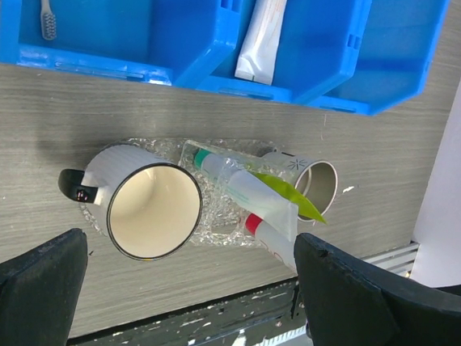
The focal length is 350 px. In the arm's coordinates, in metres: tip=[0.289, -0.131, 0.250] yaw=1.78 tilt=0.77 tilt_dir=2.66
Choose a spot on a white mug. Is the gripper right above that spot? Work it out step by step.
White mug: at (139, 192)
Going straight down, the gripper lands at: (65, 153)
Error right in the picture ≈ 0.072 m
Error up in the picture ≈ -0.050 m
Picture right, in the arm's axes = (cos(yaw), sin(yaw)) = (cos(1.78), sin(1.78)) = (-0.208, 0.978)
Picture up, in the arm's axes = (-sin(yaw), cos(yaw)) = (-0.978, -0.208)
Move = error right · picture right + error up · picture up = 0.072 · (-0.208, 0.978) + (-0.050) · (-0.978, -0.208) = (0.034, 0.081) m
Target = tip + move = (0.289, -0.131) + (0.034, 0.081) = (0.323, -0.050) m
Length of the move = √(0.034² + 0.081²) = 0.088 m
Lined up (within 0.02 m)? 0.088 ≥ 0.02, so no
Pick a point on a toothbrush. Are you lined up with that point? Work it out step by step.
Toothbrush: at (48, 31)
Going straight down, the gripper lands at: (65, 153)
Error right in the picture ≈ -0.006 m
Error up in the picture ≈ 0.108 m
Picture right, in the arm's axes = (cos(yaw), sin(yaw)) = (cos(1.78), sin(1.78)) = (-0.208, 0.978)
Picture up, in the arm's axes = (-sin(yaw), cos(yaw)) = (-0.978, -0.208)
Move = error right · picture right + error up · picture up = -0.006 · (-0.208, 0.978) + 0.108 · (-0.978, -0.208) = (-0.104, -0.028) m
Target = tip + move = (0.289, -0.131) + (-0.104, -0.028) = (0.185, -0.159) m
Length of the move = √((-0.104)² + (-0.028)²) = 0.108 m
Lined up (within 0.02 m)? 0.108 ≥ 0.02, so no
